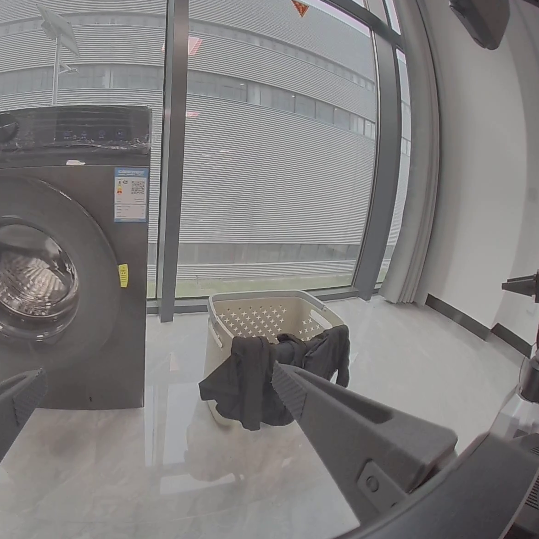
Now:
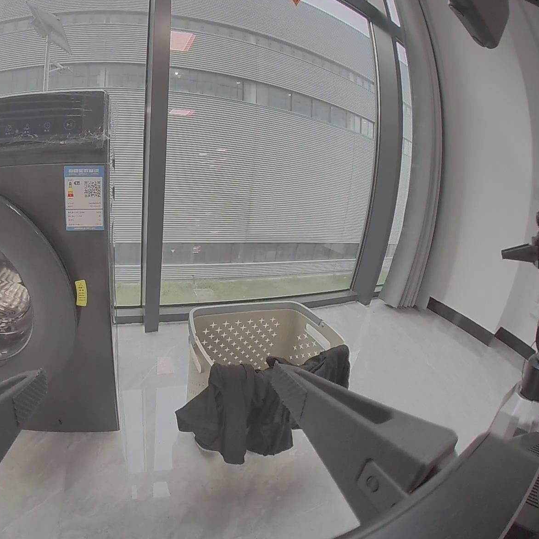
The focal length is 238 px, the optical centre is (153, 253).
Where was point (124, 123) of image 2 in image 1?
hidden
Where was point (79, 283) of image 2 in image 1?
[122, 267]
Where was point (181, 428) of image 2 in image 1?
[204, 397]
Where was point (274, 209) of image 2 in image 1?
[279, 209]
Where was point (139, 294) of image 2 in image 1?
[155, 288]
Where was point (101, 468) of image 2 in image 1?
[129, 441]
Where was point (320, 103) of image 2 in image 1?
[324, 110]
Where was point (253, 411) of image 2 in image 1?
[268, 380]
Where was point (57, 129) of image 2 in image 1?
[110, 136]
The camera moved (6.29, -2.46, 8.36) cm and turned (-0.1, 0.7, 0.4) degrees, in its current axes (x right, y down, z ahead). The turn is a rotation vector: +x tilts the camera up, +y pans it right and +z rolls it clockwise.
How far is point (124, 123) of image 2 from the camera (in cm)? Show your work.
Match in image 1: hidden, so can't triangulate
Estimated depth ~ 92.1 cm
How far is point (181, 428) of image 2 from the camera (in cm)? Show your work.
Match in image 1: (204, 397)
Lens distortion: too large to triangulate
Estimated depth ~ 45.4 cm
